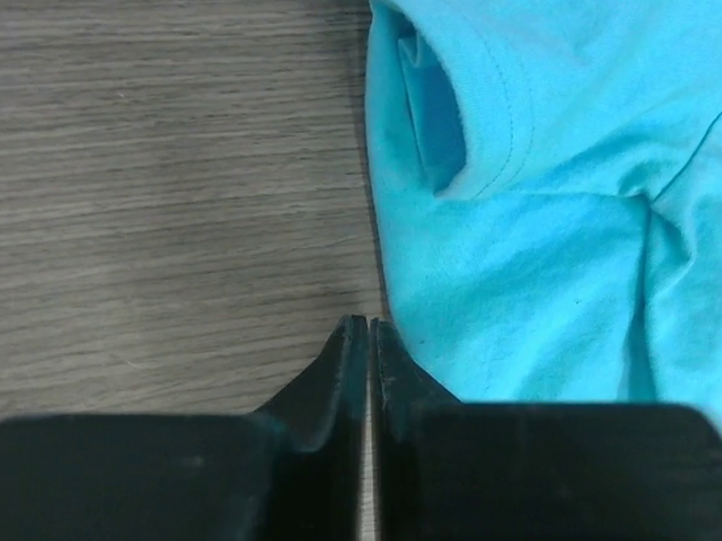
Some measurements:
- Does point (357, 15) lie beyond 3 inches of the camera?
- Yes
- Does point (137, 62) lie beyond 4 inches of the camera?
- Yes
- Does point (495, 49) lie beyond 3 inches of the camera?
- Yes
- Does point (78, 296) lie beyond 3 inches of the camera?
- Yes
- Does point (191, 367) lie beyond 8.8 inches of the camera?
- No
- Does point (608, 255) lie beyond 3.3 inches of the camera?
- Yes
